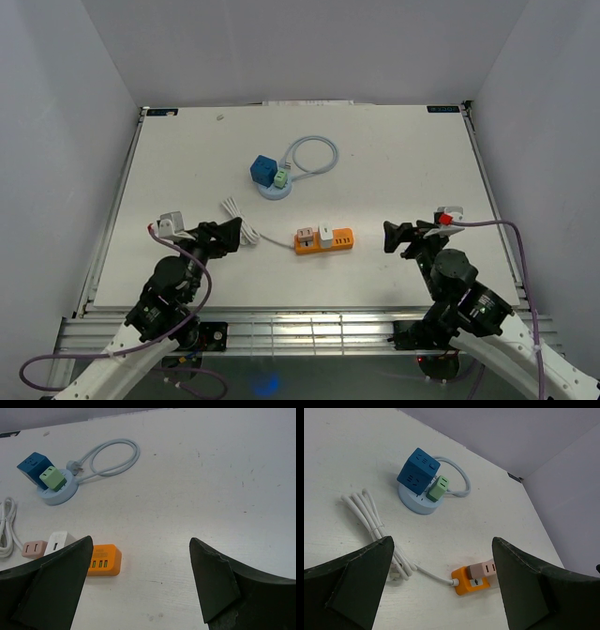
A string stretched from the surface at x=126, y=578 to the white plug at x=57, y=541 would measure 12.9 cm.
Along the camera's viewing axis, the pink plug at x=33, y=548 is 29.8 cm out.
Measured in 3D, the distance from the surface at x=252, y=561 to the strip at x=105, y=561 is 24.2 cm.
